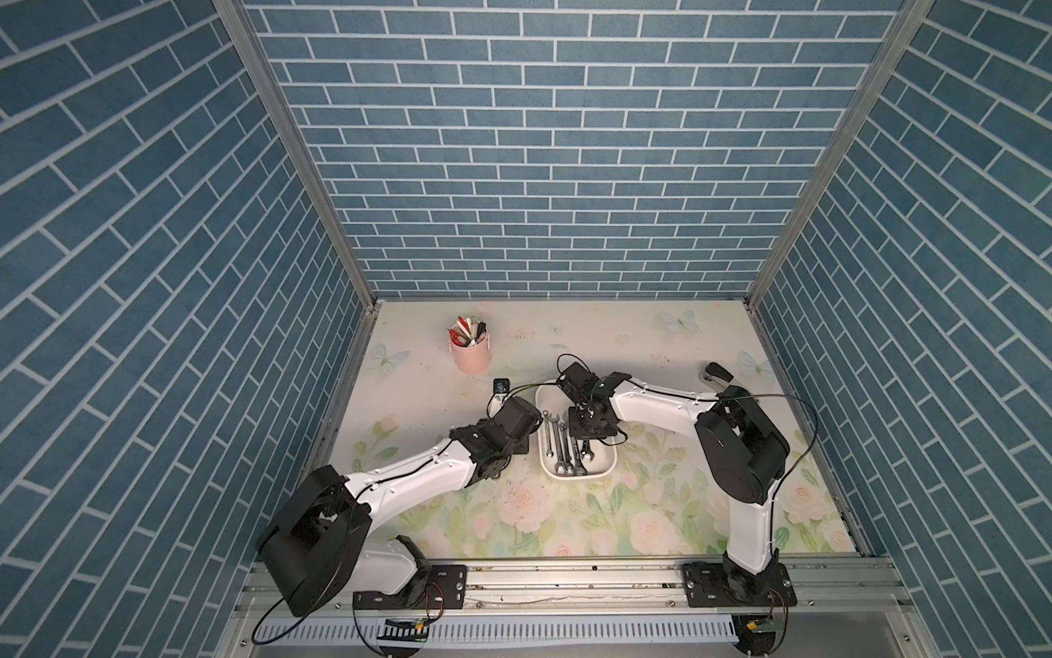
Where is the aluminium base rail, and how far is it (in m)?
(580, 583), 0.766 m
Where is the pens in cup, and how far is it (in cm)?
(469, 331), 103.2 cm
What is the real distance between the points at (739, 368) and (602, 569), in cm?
62.8
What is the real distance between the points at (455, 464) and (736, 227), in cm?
94.3
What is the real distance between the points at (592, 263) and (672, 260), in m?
0.231
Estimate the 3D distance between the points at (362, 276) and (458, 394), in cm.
47.5
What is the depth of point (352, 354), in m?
1.162
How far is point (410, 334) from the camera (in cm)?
115.9
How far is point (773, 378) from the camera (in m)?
1.065
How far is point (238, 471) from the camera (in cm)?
73.2
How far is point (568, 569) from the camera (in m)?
0.784
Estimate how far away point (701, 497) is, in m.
0.867
